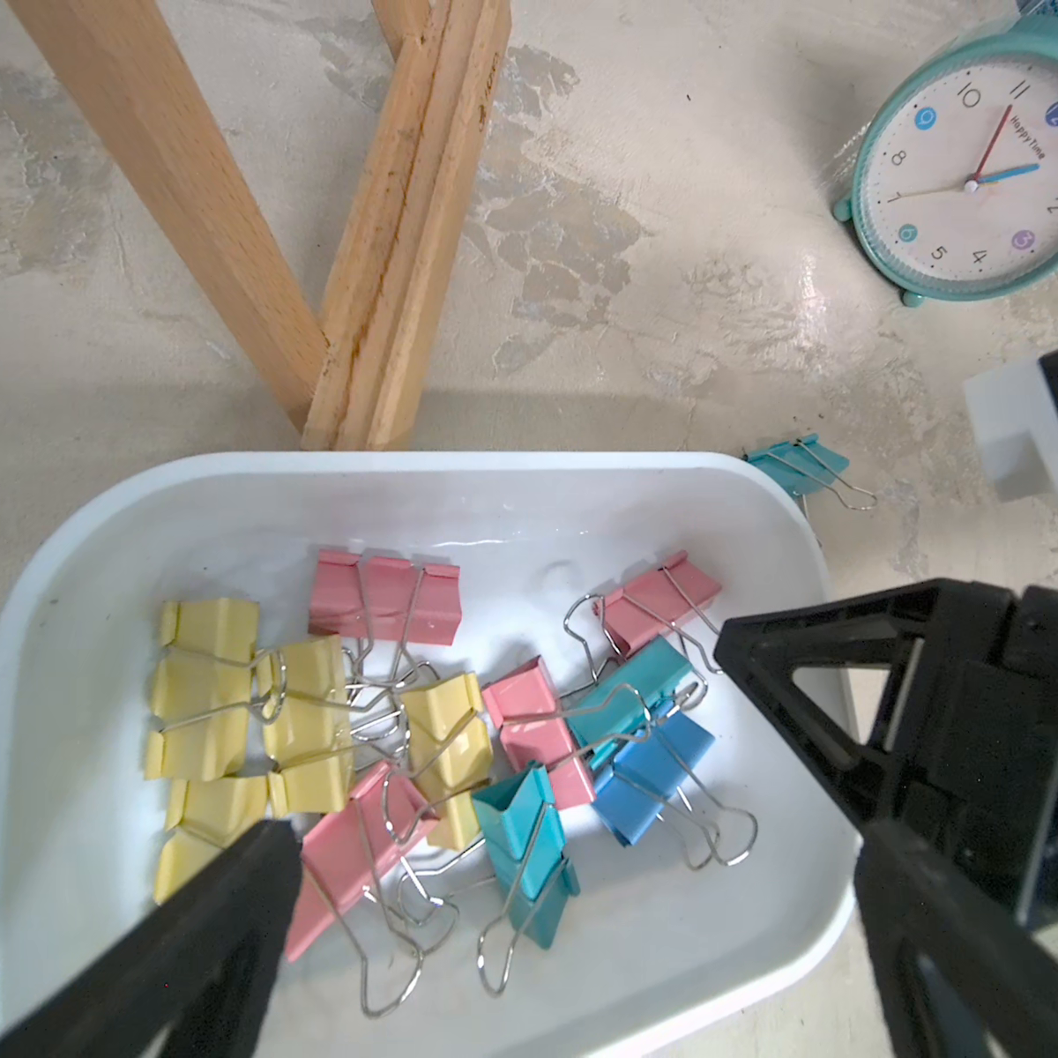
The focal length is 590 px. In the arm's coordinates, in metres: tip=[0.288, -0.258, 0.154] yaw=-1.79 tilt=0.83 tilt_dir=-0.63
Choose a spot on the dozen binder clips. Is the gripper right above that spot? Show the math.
Dozen binder clips: pixel (408, 733)
Spot straight below the gripper: (446, 768)
Gap right in the picture ≈ -0.010 m
Gap up in the picture ≈ 0.010 m
Picture right, in the arm's axes = (cos(yaw), sin(yaw)) = (cos(-1.79), sin(-1.79)) = (-0.217, -0.976)
Picture up, in the arm's axes = (-sin(yaw), cos(yaw)) = (0.976, -0.217)
Move = gap right × picture right + gap up × picture up = -0.010 × (-0.217, -0.976) + 0.010 × (0.976, -0.217) = (0.012, 0.008) m
New position = tip + move = (0.288, -0.258) + (0.012, 0.008) = (0.300, -0.250) m
Length of the move = √(0.012² + 0.008²) = 0.014 m
Lined up (within 0.02 m)? 0.014 < 0.02, so yes
